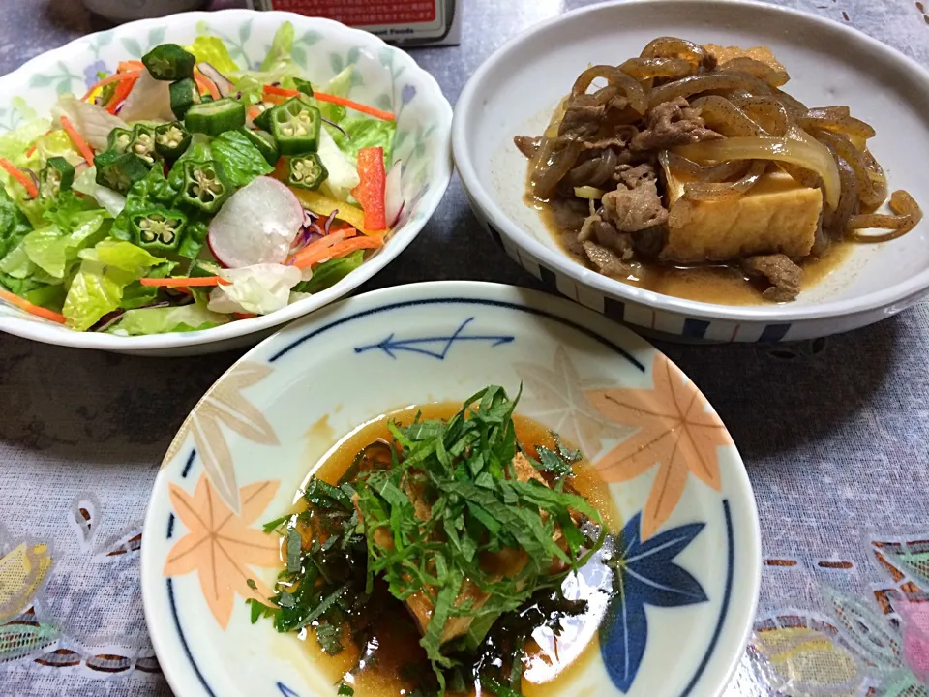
<question>Depth estimate for the fried tofu with sauce near (742, 222), please. I need it in inches.</question>
<answer>12.9</answer>
<question>the camera and the radish slice near (255, 225) less than 20 inches apart?</question>
<answer>yes</answer>
<question>What depth would a depth sensor at the camera report for the simmered beef near (673, 127) (inches)?</question>
<answer>12.8</answer>
<question>Report the depth value at the shredded carrot near (330, 99). I need it in inches.</question>
<answer>15.2</answer>
